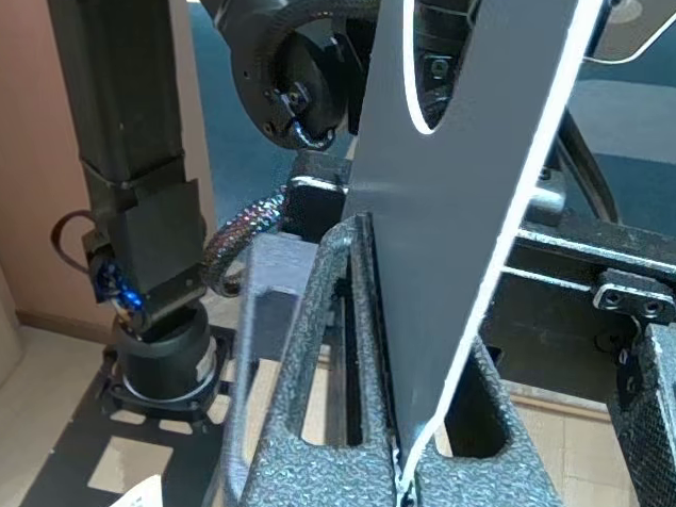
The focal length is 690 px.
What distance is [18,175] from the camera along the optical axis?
110.2 cm

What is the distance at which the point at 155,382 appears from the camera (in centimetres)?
60.7

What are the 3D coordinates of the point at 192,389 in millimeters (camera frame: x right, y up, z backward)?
(-135, -123, -618)

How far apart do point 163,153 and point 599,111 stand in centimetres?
194.3

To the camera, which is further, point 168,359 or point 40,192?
point 40,192

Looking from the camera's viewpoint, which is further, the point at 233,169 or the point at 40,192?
the point at 233,169

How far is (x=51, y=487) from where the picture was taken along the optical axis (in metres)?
0.56

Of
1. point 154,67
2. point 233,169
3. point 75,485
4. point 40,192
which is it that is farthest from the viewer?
point 233,169

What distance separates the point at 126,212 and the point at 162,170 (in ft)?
0.13

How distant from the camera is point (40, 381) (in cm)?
123.9

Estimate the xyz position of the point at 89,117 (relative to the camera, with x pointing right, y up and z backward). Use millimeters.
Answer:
(-164, 89, -444)

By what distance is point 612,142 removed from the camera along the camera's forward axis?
2.02 meters

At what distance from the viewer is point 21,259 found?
1.22 m

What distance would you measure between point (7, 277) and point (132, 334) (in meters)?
0.79

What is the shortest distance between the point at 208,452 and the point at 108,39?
354mm

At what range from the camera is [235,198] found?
1.78 m

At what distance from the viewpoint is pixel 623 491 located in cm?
116.4

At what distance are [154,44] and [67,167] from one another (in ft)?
2.37

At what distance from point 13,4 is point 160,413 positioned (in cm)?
64.2

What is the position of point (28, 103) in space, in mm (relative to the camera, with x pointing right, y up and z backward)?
(-470, 226, -1018)

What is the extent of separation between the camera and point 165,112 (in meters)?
0.47

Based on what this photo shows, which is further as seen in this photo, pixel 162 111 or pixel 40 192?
pixel 40 192

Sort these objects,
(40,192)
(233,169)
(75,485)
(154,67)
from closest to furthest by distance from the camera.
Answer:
(154,67)
(75,485)
(40,192)
(233,169)
